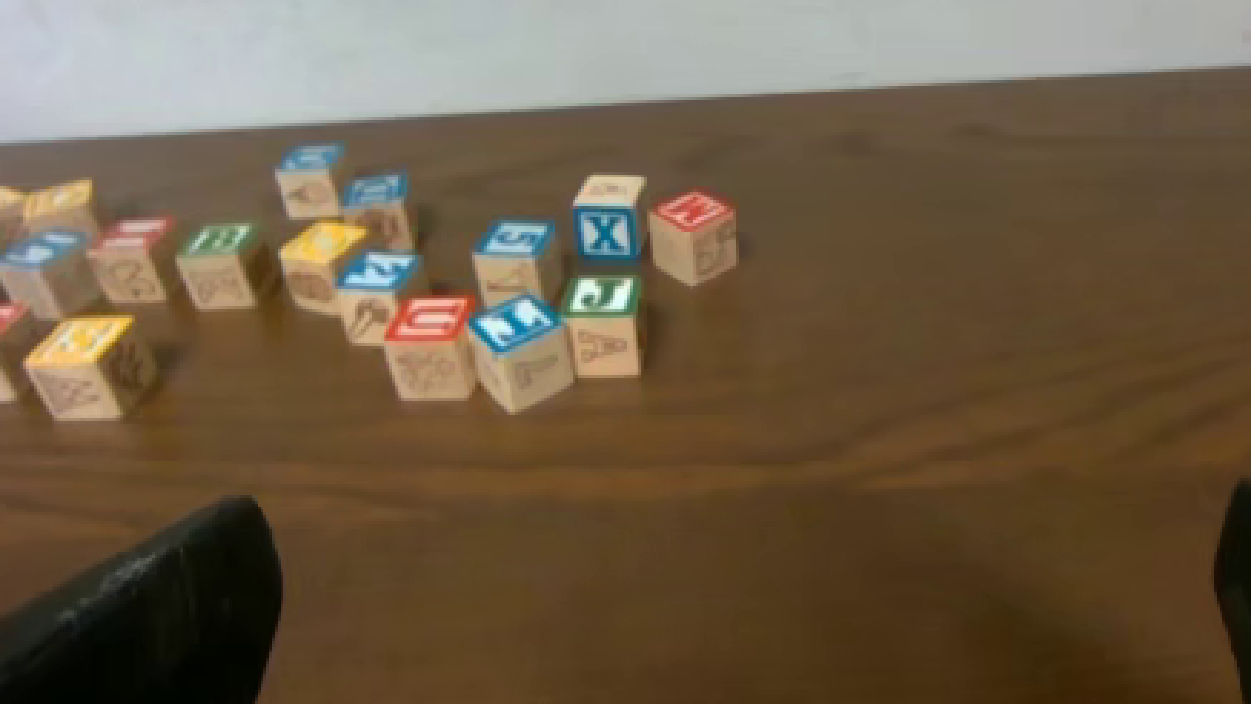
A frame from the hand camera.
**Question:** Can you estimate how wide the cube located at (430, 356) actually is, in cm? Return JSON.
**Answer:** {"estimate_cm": 3.4}

